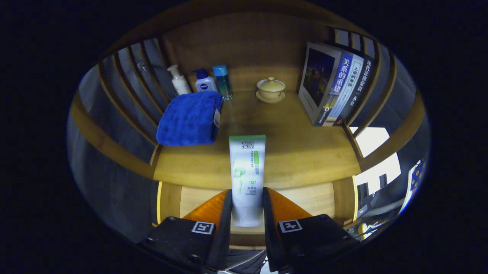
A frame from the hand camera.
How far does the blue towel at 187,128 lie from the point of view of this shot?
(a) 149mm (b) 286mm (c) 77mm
(b)

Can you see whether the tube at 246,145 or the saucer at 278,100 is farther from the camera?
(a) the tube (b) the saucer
(b)

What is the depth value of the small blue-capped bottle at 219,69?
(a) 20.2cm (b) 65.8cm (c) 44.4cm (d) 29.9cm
(d)

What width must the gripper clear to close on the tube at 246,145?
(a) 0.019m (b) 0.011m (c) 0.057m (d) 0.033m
(d)

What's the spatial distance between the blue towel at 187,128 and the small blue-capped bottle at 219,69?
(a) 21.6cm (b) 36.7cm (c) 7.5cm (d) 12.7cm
(a)

